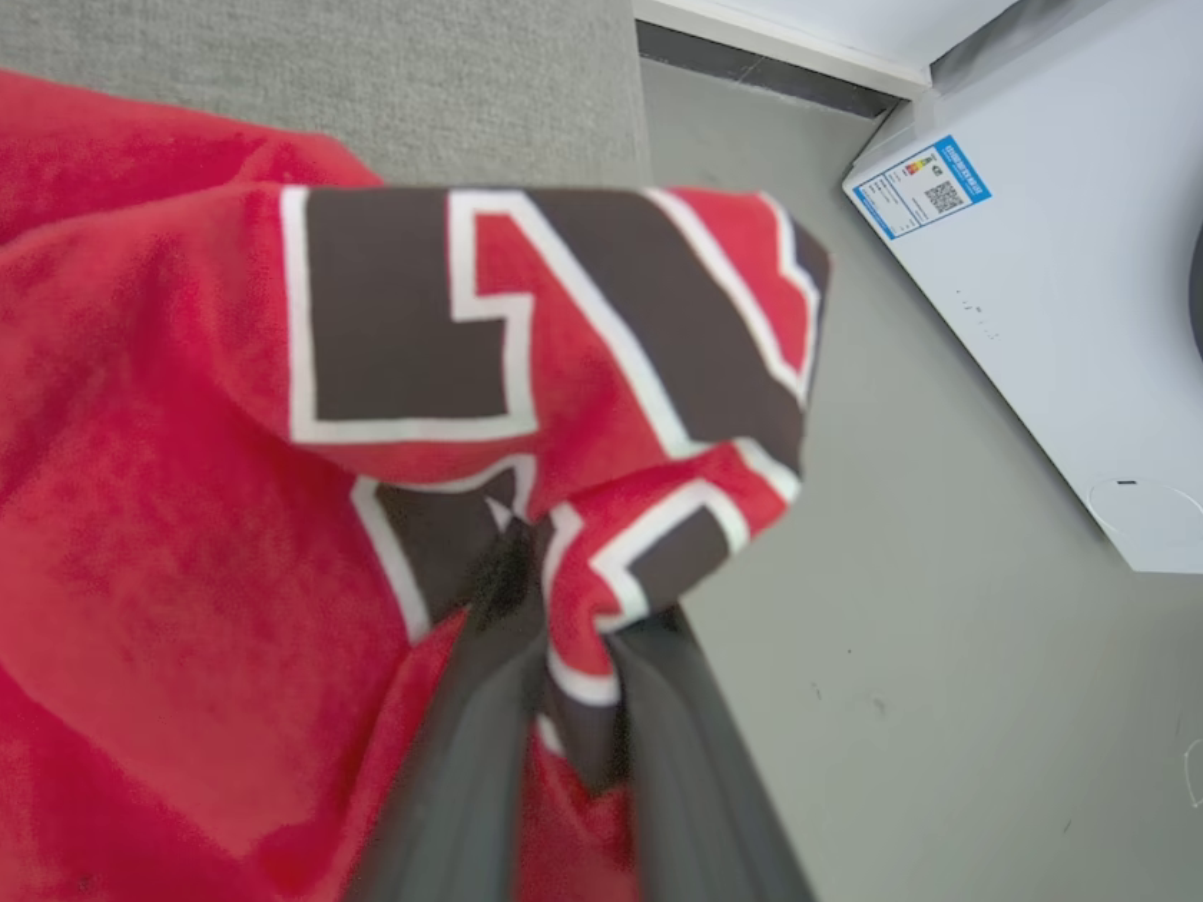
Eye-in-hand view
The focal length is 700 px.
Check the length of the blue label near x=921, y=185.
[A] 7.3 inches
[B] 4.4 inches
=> [B] 4.4 inches
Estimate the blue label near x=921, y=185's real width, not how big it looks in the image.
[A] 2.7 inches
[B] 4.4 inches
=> [A] 2.7 inches
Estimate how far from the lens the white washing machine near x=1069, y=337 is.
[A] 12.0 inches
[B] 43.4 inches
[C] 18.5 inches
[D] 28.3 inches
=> [D] 28.3 inches
